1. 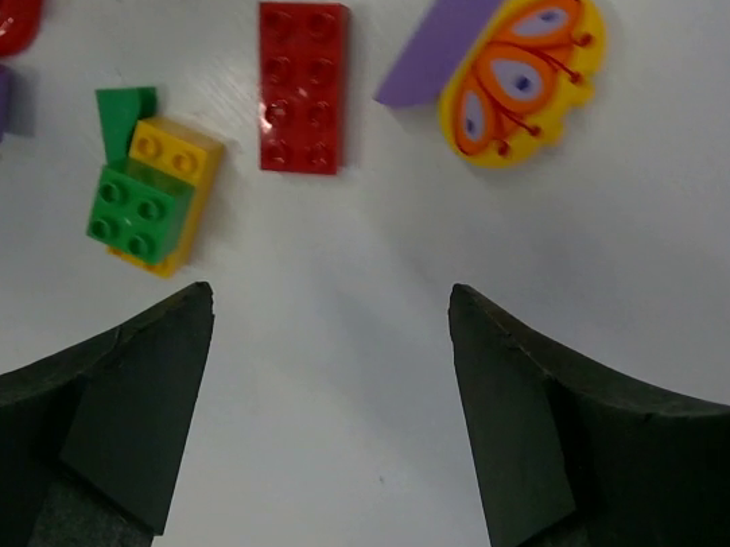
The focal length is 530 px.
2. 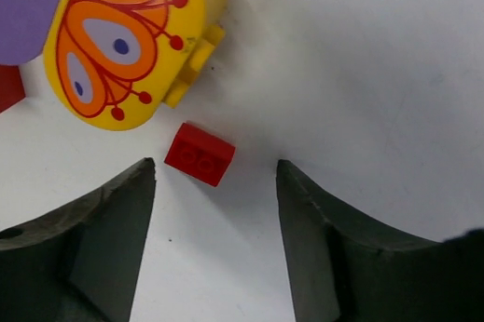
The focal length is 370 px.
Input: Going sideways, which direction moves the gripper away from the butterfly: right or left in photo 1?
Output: left
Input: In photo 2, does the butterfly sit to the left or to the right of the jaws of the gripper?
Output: left
